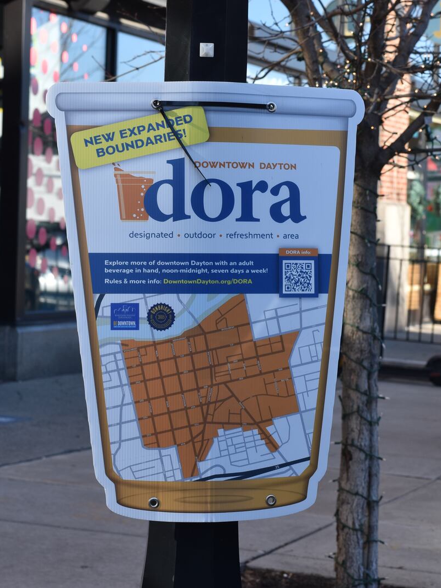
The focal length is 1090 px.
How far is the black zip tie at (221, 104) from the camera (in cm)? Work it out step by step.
Edges: (151, 105), (276, 107)
Physical size ~ 33.7 cm
Apparent size = sqrt((276 - 151)**2 + (107 - 105)**2) = 125 px
Distance = focal length * physical size / apparent size = 1090 * 33.7 / 125 = 293.9 cm
